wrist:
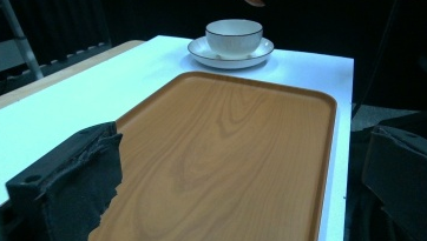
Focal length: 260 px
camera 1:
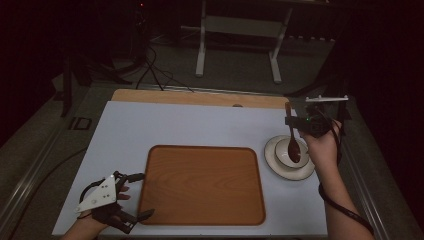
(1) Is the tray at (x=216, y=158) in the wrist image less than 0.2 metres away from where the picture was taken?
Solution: No.
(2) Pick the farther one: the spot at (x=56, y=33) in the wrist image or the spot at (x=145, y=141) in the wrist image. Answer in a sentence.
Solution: Out of the spot at (x=56, y=33) in the wrist image and the spot at (x=145, y=141) in the wrist image, the one further from the camera is the spot at (x=56, y=33) in the wrist image.
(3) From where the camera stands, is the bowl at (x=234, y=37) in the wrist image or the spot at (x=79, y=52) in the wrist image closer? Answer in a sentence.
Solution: Measured from the camera, the closer of the bowl at (x=234, y=37) in the wrist image and the spot at (x=79, y=52) in the wrist image is the bowl at (x=234, y=37) in the wrist image.
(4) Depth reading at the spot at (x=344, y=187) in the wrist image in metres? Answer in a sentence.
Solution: Measured from the camera, the spot at (x=344, y=187) in the wrist image is 0.253 metres away.
